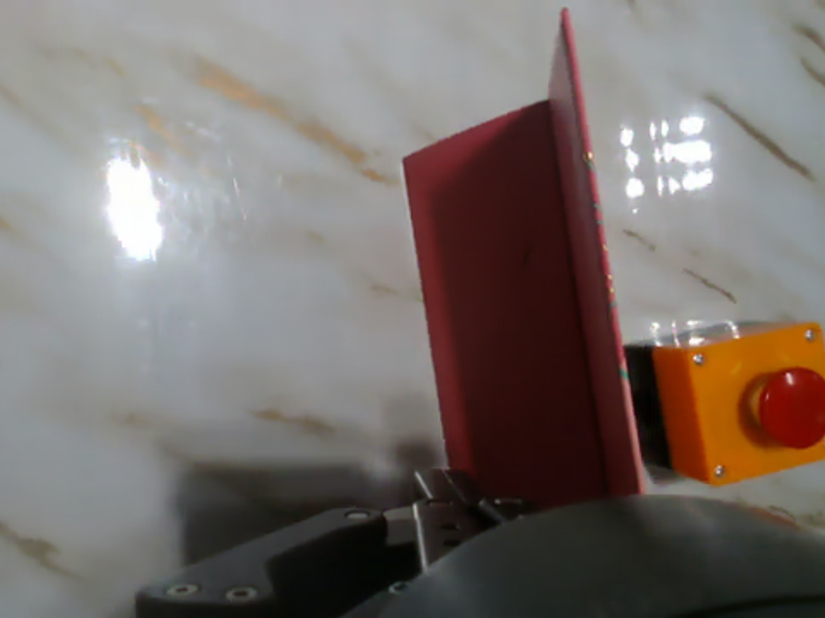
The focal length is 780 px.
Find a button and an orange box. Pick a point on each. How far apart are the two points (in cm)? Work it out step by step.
Button: pixel (791, 407), depth ~ 38.2 cm
Orange box: pixel (731, 409), depth ~ 39.6 cm
Offset in the image plane ~ 2.2 cm
Depth offset = 39.6 - 38.2 = 1.4 cm
Total distance = sqrt(offset in the image plane**2 + depth offset**2) = sqrt(2.2**2 + 1.4**2) = 2.6 cm
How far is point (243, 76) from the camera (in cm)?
42.1
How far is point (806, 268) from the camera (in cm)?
47.8
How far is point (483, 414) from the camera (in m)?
0.411
